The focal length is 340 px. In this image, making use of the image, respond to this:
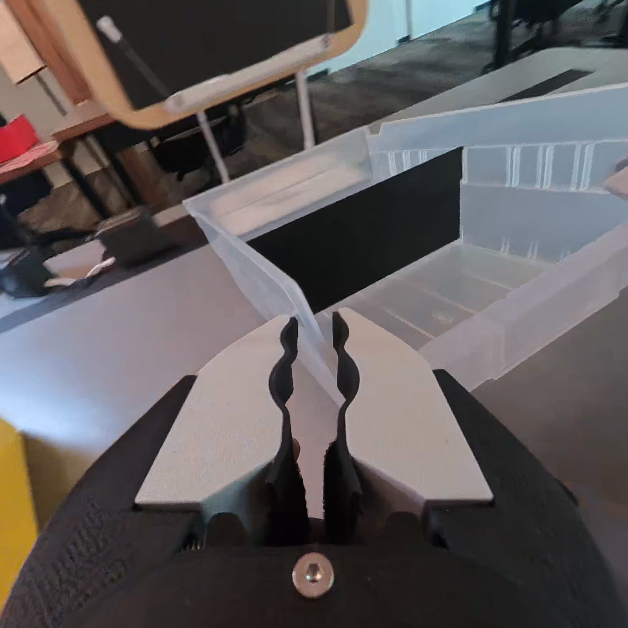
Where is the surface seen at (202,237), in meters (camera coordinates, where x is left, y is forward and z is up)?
(0.166, 0.524, 0.111)

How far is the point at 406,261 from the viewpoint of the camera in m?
0.290

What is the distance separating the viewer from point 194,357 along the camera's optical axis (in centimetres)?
33.7

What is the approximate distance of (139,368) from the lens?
0.346m

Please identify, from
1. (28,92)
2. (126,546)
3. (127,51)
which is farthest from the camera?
(28,92)

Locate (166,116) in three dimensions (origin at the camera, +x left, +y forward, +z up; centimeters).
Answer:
(17.2, 42.5, 22.9)

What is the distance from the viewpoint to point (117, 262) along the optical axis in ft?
1.648

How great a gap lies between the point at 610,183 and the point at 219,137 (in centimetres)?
173.0

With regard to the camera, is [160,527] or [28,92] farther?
[28,92]

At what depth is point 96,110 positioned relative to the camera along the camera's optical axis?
155.0cm

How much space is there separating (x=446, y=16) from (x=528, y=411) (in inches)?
228.03

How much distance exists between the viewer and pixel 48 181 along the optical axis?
1.547 metres

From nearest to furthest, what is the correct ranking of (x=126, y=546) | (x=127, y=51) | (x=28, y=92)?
1. (x=126, y=546)
2. (x=127, y=51)
3. (x=28, y=92)

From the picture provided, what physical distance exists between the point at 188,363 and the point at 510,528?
318 millimetres

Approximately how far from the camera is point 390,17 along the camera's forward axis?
4.262m

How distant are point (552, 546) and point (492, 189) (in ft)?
0.878

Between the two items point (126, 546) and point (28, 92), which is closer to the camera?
point (126, 546)

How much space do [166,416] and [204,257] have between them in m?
0.425

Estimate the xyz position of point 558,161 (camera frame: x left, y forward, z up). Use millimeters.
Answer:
(-152, 220, 93)

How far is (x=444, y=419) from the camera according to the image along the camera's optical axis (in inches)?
3.05

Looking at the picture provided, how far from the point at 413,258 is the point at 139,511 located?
272 millimetres

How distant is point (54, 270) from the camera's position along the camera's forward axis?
22.67 inches
